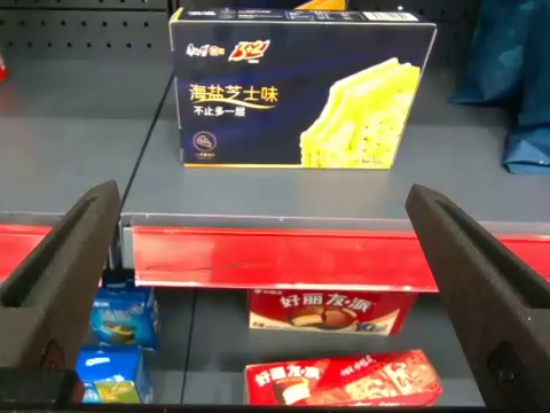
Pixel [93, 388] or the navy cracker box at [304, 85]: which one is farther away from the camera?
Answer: pixel [93, 388]
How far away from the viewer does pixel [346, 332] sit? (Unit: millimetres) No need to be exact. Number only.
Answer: 669
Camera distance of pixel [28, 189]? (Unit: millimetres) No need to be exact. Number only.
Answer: 256
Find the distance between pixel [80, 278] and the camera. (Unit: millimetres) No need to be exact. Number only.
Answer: 85
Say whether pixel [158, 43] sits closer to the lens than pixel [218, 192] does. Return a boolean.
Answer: False
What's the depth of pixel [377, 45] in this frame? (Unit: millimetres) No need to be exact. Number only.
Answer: 243
